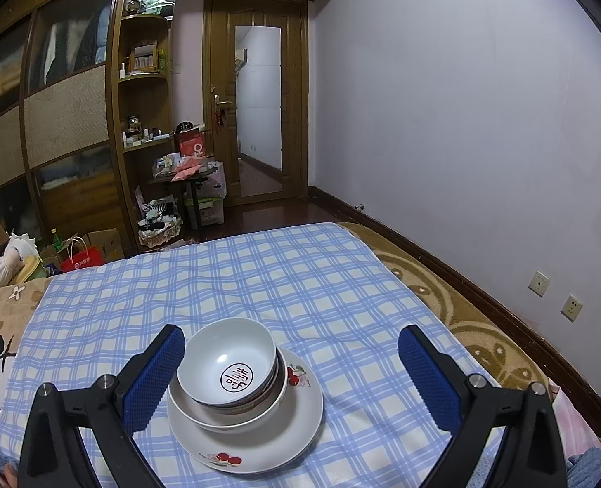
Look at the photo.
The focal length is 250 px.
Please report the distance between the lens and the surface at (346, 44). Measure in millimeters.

1450mm

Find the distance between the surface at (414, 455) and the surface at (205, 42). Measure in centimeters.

240.9cm

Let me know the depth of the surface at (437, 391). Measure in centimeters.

6.6cm

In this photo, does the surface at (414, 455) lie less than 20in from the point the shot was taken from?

yes

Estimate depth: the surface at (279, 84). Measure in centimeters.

192.0cm

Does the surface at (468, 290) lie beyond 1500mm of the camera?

no

